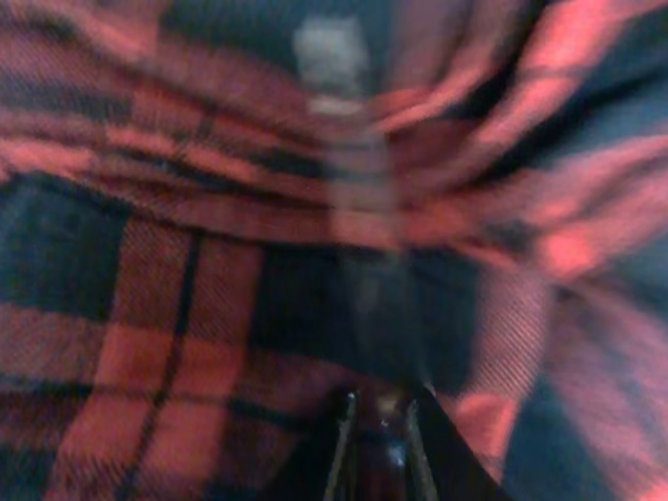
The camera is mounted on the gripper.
Please report the distance between the lens and the point at 478,473. No need to be exact. Say it as you would aloud.
=> Two inches.
Camera-to-point at 437,475 range? No need to be exact. Say it as you would aloud.
=> Two inches.
I need to know: is the point at 416,107 over 2.5 inches from the camera?
=> Yes.
What is the distance between the camera and the point at 354,411? No need to be exact. Say it as you would aloud.
=> Three inches.
I'm trying to tell which is farther from the camera, the point at 444,455 or the point at 283,451.
=> The point at 283,451.
